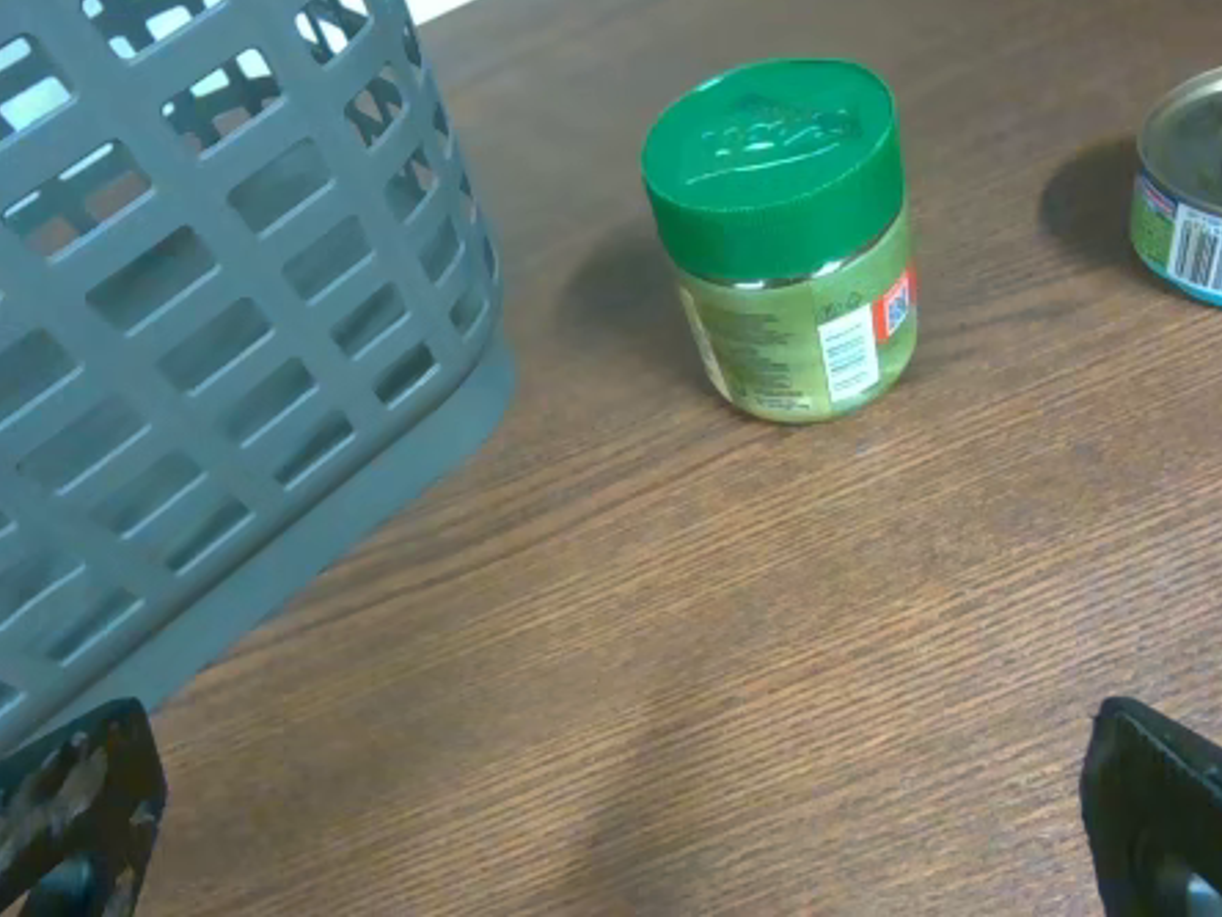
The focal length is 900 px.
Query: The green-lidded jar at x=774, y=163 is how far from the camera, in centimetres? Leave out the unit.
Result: 22.1
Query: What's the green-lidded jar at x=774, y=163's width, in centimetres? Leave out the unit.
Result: 6.3
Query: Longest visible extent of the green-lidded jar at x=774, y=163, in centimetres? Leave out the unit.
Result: 10.1
